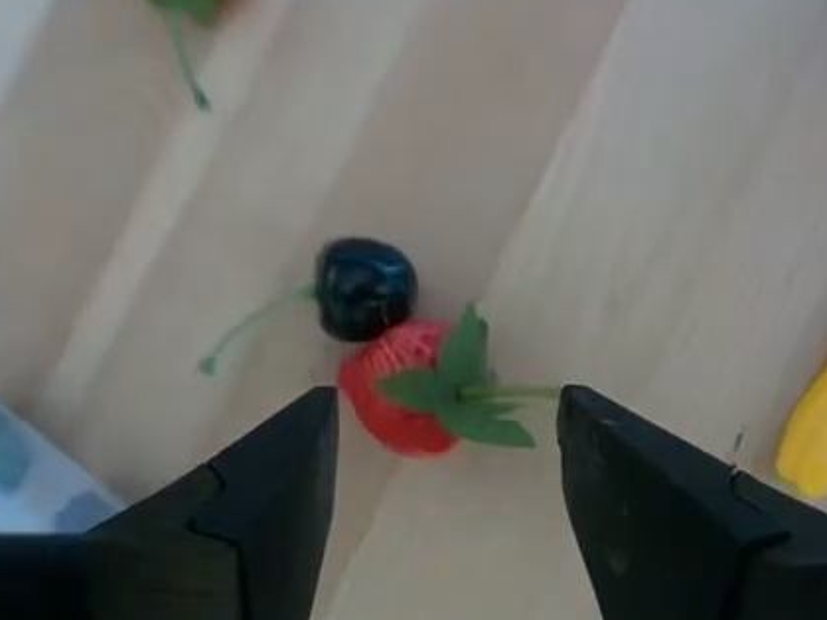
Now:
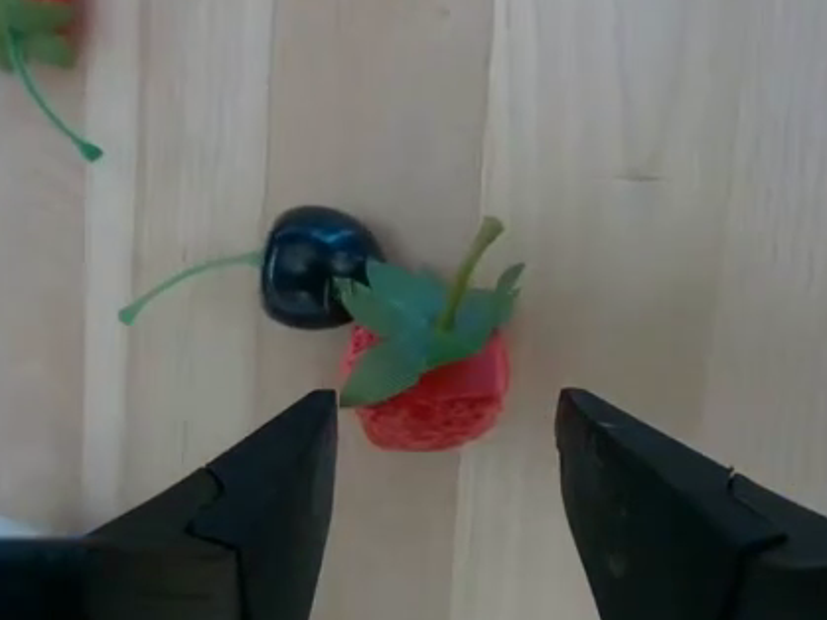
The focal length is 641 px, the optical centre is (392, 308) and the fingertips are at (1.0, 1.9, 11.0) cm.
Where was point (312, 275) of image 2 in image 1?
[355, 293]
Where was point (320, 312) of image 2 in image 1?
[348, 322]
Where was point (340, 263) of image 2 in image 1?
[384, 289]
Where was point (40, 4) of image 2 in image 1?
out of view
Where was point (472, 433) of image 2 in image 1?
[428, 449]
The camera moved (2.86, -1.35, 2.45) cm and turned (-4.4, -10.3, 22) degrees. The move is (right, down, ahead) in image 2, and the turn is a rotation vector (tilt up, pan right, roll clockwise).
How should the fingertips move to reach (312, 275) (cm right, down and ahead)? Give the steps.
In image 1: (355, 293)
Lens distortion: small
Without the rotation = (355, 293) rotated by (4.4, 10.3, -22) degrees = (456, 238)
Disparity in x = 456 - 312 = 144 px
Pixels from centre = 456 - 392 = 64 px
Depth = (focal length * move right - pixels from centre * move ahead) / disparity = (641 * 2.86 - 64 * 2.45) / 144 = (1833.26 - 156.8) / 144 = 1676.46 / 144 = 11.6 cm
Right of the camera = (x - centre x) * depth / focal length = (312 - 392) * 11.6 / 641 = -1.4 cm
Down from the camera = (y - centre y) * depth / focal length = (275 - 308) * 11.6 / 641 = -0.6 cm
Offset = (right, down, depth) - fingertips = (-1.4, -0.6, 11.6) - (1.0, 1.9, 11.0) = (-2.4, -2.5, 0.6) cm
Between the fingers? no
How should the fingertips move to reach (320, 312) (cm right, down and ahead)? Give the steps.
In image 1: (348, 322)
Lens distortion: small
Without the rotation = (348, 322) rotated by (4.4, 10.3, -22) degrees = (460, 267)
Disparity in x = 460 - 320 = 140 px
Pixels from centre = 460 - 392 = 68 px
Depth = (focal length * move right - pixels from centre * move ahead) / disparity = (641 * 2.86 - 68 * 2.45) / 140 = (1833.26 - 166.6) / 140 = 1666.66 / 140 = 11.9 cm
Right of the camera = (x - centre x) * depth / focal length = (320 - 392) * 11.9 / 641 = -1.3 cm
Down from the camera = (y - centre y) * depth / focal length = (312 - 308) * 11.9 / 641 = 0.1 cm
Offset = (right, down, depth) - fingertips = (-1.3, 0.1, 11.9) - (1.0, 1.9, 11.0) = (-2.3, -1.8, 0.9) cm
Between the fingers? maybe
